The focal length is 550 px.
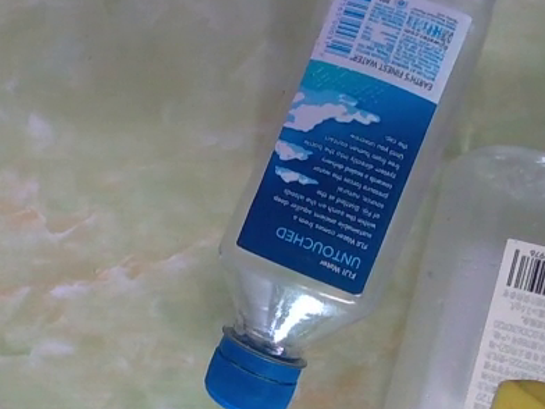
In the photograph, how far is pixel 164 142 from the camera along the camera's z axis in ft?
0.731

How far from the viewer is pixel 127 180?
8.77 inches

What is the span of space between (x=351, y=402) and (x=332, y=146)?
0.357 feet

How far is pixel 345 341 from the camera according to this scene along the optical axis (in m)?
0.219

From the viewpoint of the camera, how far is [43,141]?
22.4 centimetres

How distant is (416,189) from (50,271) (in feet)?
0.493

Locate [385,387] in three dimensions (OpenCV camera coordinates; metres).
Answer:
(0.043, 0.071, 0.218)

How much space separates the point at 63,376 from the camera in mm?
222

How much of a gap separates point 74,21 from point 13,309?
0.126 m

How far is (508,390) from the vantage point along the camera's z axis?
9.4 cm

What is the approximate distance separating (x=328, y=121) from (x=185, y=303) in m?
0.100

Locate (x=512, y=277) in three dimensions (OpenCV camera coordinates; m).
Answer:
(0.067, 0.020, 0.161)

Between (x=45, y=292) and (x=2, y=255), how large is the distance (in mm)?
25

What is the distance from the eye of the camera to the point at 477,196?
6.98 inches

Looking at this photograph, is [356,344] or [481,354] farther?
[356,344]

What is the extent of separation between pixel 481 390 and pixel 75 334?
15.4 cm

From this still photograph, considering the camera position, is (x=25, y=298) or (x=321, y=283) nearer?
(x=321, y=283)

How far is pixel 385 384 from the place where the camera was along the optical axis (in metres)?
0.218

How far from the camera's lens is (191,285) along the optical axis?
22.1 cm

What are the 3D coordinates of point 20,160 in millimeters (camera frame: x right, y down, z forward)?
(-109, -19, 224)
